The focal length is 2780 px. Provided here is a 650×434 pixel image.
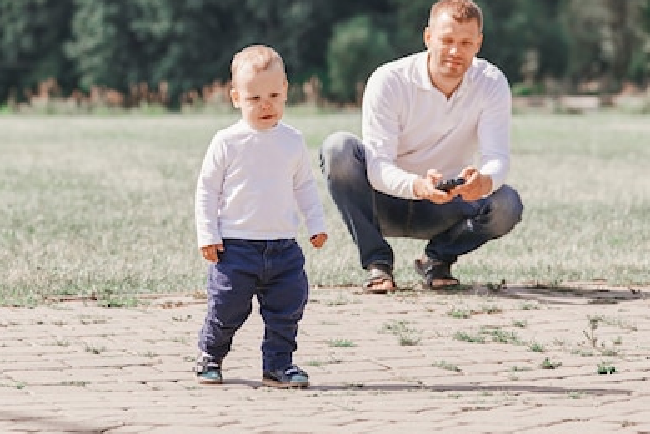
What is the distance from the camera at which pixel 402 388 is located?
10.4 metres

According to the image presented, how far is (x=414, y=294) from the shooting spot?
1508 centimetres

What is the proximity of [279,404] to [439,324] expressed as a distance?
11.4 feet

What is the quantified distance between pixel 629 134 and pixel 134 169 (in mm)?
23049

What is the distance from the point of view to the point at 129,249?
62.0 ft

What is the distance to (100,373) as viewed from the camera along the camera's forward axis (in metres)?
10.9

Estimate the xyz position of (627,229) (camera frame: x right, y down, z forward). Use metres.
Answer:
(2.33, 0.10, 21.44)

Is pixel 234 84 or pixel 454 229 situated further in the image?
pixel 454 229

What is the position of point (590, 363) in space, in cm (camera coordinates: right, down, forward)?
(108, 59, 1133)

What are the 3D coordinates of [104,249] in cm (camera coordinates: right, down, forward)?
(-149, 22, 1876)

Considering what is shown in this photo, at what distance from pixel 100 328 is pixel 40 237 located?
725cm

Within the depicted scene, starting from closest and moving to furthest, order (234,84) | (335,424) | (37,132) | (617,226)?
(335,424) → (234,84) → (617,226) → (37,132)

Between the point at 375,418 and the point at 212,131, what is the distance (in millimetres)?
51432

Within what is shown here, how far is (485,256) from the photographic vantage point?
18601mm

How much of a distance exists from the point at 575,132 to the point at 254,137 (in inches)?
1880

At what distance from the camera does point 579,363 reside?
11.3 meters

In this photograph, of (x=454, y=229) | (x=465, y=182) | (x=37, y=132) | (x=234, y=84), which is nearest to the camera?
(x=234, y=84)

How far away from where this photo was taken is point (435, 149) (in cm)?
1489

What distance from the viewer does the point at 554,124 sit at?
67.7 metres

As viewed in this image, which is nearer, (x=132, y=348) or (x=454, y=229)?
(x=132, y=348)

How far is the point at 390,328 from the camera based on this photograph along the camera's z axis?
12990 millimetres

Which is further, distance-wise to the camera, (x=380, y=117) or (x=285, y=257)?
(x=380, y=117)

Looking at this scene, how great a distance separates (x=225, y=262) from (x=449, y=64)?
153 inches
